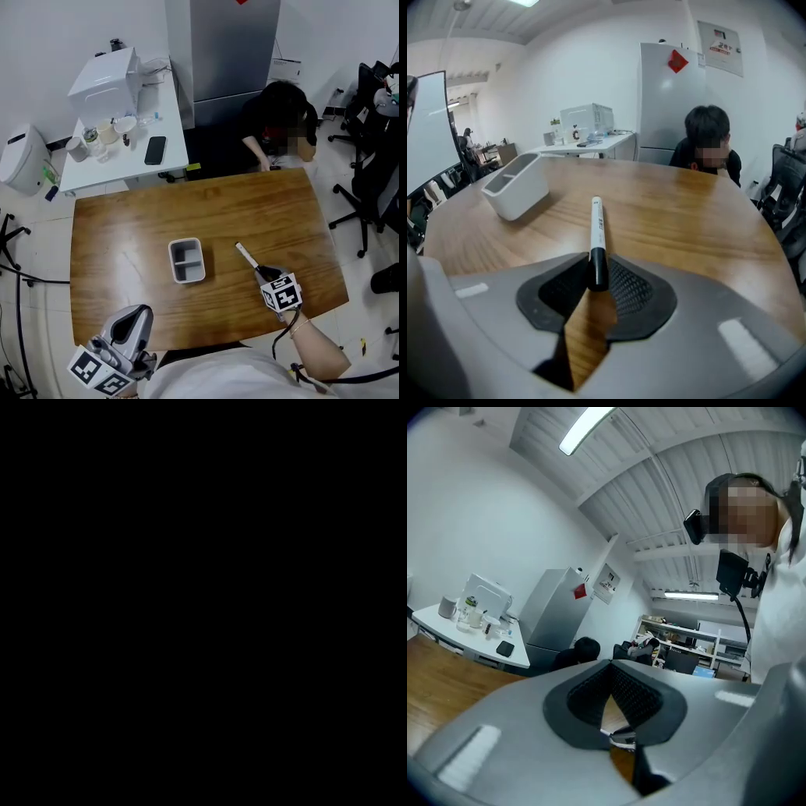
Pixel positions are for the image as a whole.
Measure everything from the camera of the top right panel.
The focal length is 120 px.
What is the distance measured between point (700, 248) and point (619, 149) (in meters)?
1.386

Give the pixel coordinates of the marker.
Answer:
[596,230]

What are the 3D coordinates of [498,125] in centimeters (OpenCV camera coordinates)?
(-285.4, -196.2, 206.9)

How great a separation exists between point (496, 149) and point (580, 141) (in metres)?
2.804

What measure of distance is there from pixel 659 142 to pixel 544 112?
199.8cm

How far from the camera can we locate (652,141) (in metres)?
0.866

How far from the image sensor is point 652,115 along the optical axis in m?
0.746

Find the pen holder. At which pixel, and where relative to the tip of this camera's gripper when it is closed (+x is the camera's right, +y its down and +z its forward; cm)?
[514,187], offset (-14.3, -7.0, 6.0)

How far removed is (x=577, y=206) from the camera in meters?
0.218

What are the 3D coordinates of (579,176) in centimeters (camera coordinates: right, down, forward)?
(-7.6, -6.6, 32.4)

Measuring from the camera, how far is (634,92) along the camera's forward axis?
42.74 inches

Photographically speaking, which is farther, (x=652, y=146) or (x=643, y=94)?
(x=652, y=146)

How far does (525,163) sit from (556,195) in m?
0.116

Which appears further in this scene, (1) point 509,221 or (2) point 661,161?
(2) point 661,161

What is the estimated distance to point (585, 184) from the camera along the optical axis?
0.285 metres

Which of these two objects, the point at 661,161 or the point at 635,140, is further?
the point at 635,140

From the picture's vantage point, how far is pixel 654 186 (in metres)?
0.267

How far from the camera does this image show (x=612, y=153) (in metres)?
1.399

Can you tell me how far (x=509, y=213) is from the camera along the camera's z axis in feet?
0.564
